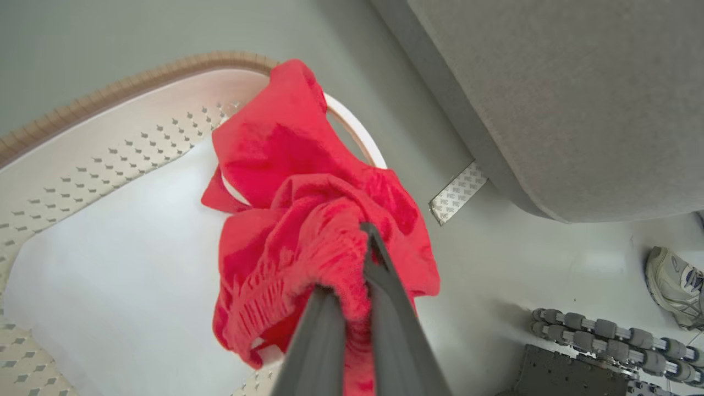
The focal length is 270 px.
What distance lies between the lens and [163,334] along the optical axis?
0.233m

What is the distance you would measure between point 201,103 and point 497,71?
281 millimetres

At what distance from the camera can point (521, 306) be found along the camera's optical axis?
45.1 centimetres

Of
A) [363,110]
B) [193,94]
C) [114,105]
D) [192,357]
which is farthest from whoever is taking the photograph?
[363,110]

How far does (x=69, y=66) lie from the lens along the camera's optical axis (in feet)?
0.937

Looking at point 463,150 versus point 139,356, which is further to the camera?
point 463,150

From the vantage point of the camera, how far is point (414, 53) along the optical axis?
13.46 inches

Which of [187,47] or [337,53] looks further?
[337,53]

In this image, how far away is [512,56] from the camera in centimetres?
24.7

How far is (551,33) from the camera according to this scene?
0.706 ft

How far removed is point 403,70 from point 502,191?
243 mm

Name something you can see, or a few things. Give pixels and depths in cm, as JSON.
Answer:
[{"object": "pale liner sheet", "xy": [109, 263], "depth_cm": 22.8}]

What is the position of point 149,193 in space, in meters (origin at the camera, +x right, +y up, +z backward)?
(-0.192, 0.016, -0.247)

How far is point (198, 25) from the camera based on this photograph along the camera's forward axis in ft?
1.111

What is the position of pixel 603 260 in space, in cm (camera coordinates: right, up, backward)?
(51.6, -10.4, -53.5)

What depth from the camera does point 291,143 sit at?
0.576ft

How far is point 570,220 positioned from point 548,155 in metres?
0.108

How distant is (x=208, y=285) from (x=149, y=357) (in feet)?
0.251
